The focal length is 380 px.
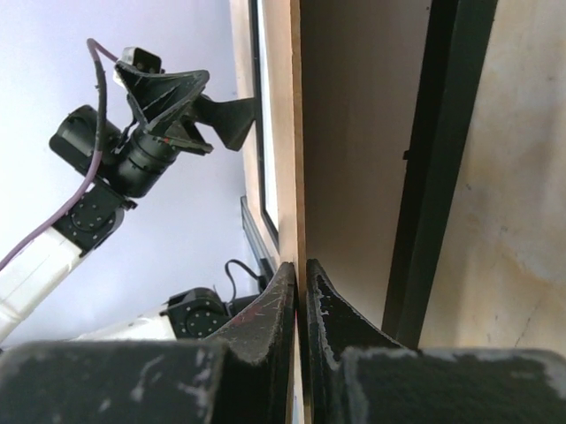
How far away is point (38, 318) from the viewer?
2.673 ft

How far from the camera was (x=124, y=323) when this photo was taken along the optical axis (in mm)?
521

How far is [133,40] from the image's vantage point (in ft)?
2.08

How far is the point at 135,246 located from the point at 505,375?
2.718 ft

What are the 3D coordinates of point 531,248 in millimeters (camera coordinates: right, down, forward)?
(81, 12, 118)

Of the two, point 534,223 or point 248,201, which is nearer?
point 534,223

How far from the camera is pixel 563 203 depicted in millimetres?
105

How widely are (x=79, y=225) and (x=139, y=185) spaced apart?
8.3 cm

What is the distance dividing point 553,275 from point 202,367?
121 millimetres

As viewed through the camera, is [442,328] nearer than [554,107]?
No

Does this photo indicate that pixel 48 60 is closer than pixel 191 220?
Yes

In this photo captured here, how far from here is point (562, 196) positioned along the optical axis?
0.10m

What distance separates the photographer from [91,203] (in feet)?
1.55

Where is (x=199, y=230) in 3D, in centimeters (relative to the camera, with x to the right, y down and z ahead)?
(-17.2, 3.8, 81.4)

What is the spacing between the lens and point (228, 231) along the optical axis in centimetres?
83.3

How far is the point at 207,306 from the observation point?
518 mm

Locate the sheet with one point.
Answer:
(286, 132)

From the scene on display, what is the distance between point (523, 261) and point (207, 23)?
653 millimetres
